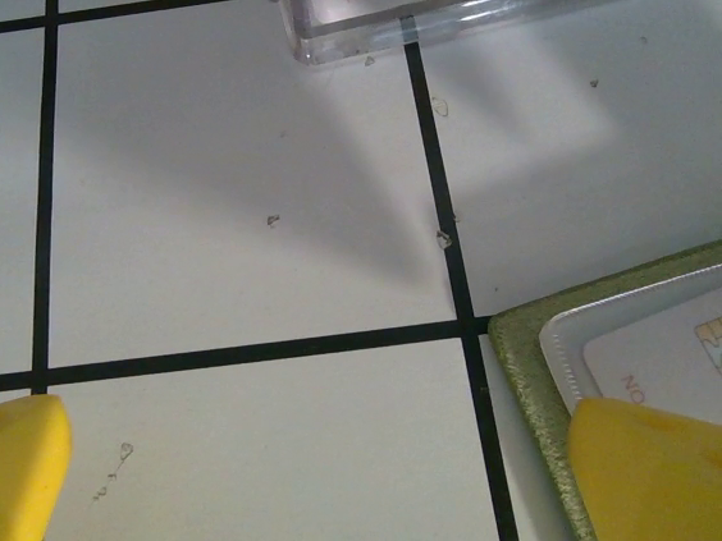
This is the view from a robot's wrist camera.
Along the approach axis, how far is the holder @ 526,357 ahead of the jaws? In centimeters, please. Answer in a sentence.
The axial distance from the jaws to the holder @ 526,357 is 1.8 cm.
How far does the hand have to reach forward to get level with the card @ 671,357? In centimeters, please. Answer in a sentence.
Measured along the approach axis, the fingertips are short of the card @ 671,357 by 1.8 cm.
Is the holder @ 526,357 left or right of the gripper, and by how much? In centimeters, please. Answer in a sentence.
The lateral move that lines the hand up with the holder @ 526,357 is 4.6 cm right.
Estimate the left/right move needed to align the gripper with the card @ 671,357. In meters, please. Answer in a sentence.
Measured sideways from the fingers, the position of the card @ 671,357 is 0.078 m right.
